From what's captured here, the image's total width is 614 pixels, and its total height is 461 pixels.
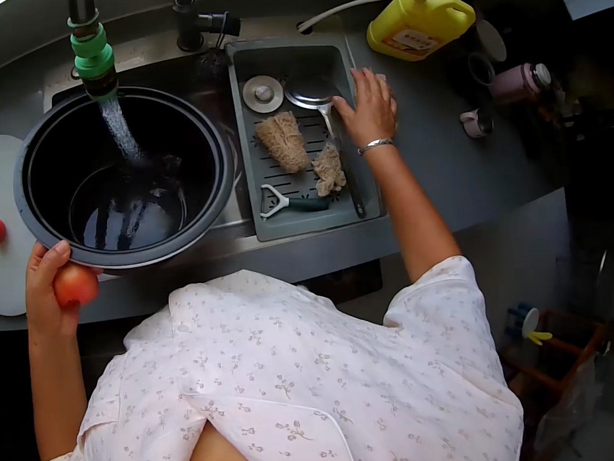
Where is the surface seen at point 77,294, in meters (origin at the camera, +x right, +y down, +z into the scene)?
(-0.231, 0.070, 0.239)

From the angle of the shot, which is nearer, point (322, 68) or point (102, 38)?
point (102, 38)

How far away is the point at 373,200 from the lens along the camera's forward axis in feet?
1.95

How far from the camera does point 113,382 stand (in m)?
0.21

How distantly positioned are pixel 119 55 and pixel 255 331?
56.2 centimetres

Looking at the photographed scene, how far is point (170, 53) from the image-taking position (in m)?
0.45

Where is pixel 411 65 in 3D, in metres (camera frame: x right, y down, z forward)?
(0.265, -0.386, 0.621)

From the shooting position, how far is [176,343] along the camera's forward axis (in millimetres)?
262

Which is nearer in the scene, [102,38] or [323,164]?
[102,38]

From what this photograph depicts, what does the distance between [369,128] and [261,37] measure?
0.30 meters

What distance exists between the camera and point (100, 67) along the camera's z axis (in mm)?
202

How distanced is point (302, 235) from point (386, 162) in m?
0.21

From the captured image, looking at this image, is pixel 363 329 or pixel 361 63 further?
pixel 361 63

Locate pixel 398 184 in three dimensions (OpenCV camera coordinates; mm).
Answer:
(129, -63, 408)

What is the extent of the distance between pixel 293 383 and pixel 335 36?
628 millimetres

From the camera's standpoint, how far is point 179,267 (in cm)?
55.7

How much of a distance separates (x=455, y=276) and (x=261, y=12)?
57.3 centimetres

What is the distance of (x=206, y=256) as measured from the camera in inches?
23.39

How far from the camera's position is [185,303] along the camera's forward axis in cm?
31.5

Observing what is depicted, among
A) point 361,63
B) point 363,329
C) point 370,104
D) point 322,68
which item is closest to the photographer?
point 363,329

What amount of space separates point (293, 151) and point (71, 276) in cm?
44.8

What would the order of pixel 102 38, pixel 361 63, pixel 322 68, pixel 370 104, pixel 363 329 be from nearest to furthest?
1. pixel 102 38
2. pixel 363 329
3. pixel 370 104
4. pixel 361 63
5. pixel 322 68

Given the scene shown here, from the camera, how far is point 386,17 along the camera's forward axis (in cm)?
46.2
